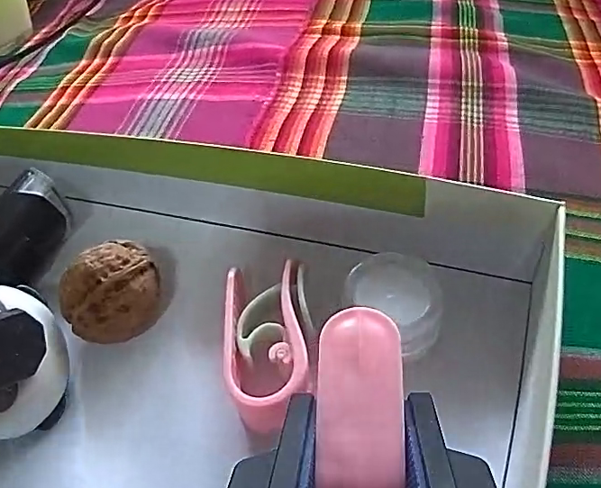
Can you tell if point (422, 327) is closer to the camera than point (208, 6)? Yep
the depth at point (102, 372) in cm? About 15.7 centimeters
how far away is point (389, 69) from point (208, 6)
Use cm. About 13.7 centimeters
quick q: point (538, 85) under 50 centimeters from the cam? Yep
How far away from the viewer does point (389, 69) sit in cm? About 24.3 centimeters
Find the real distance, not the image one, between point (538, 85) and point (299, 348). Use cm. About 17.4 centimeters
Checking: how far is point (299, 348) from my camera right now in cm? About 13.2 centimeters
